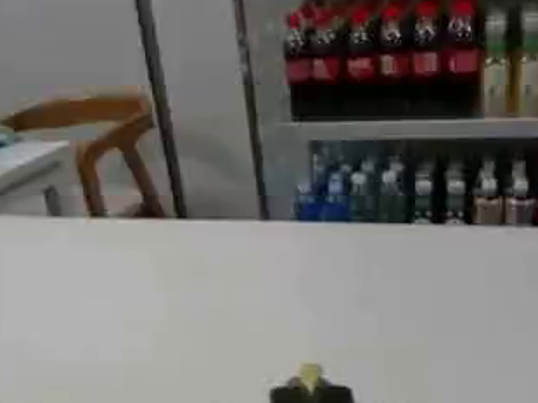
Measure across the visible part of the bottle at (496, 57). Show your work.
True size ≈ 20.9 cm
Endpoints: (493, 117), (500, 11)
Size in the image = √((500 − 493)² + (117 − 11)²) = 106 px
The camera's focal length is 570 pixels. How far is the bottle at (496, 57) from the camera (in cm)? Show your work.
Distance from the camera = focal length × true size ÷ size in the image = 570 × 20.9 ÷ 106 = 112.4 cm
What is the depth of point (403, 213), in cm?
138.2
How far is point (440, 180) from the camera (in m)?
1.402
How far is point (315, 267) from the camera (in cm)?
55.4
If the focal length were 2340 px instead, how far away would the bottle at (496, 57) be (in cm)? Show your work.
Distance from the camera = focal length × true size ÷ size in the image = 2340 × 20.9 ÷ 106 = 461.4 cm
